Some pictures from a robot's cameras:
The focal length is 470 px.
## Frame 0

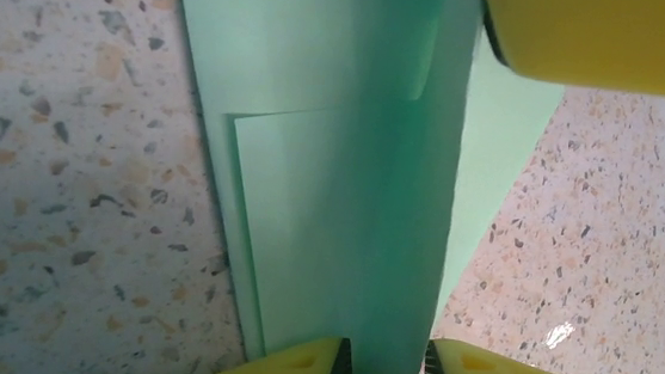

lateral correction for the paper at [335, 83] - left
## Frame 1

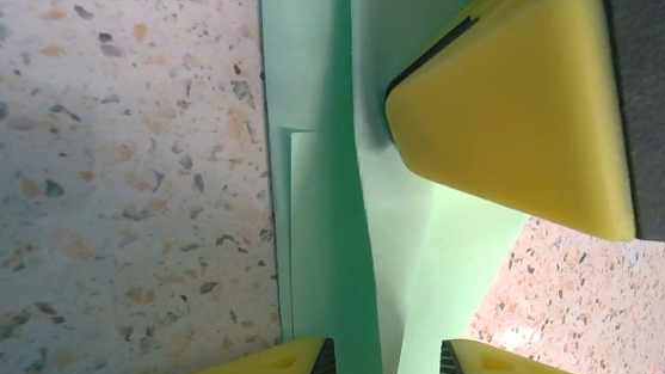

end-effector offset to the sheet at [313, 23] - left 0.015 m, then up 0.060 m, then forward 0.029 m
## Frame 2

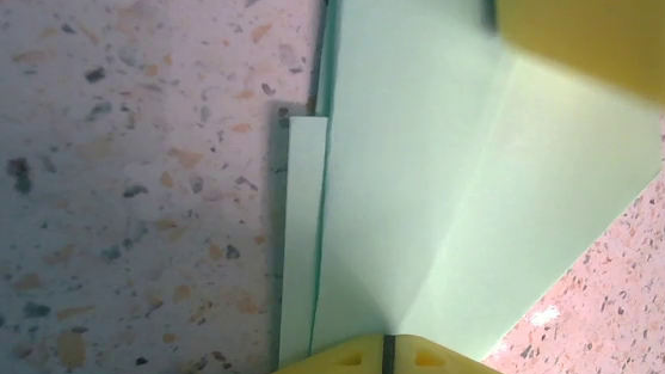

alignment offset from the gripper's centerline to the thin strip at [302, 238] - left 0.015 m, then up 0.029 m
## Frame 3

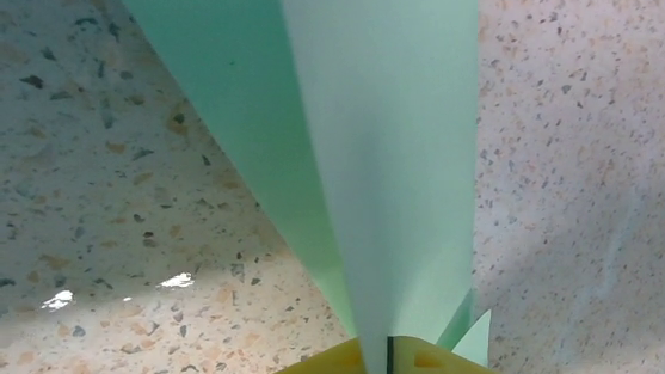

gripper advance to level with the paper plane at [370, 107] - 0.038 m
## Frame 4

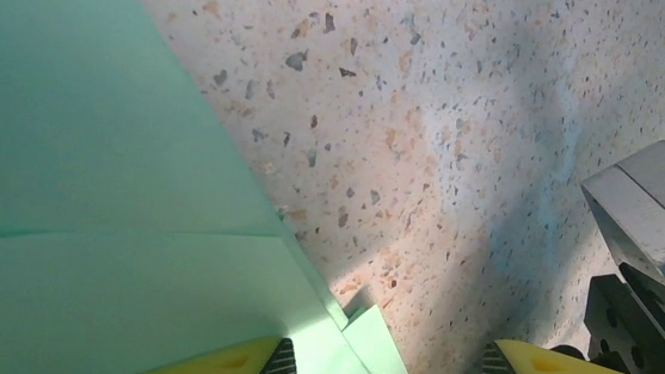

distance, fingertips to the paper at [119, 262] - 0.052 m
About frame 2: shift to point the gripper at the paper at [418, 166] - right 0.005 m, then up 0.036 m
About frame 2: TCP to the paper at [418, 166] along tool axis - 0.014 m
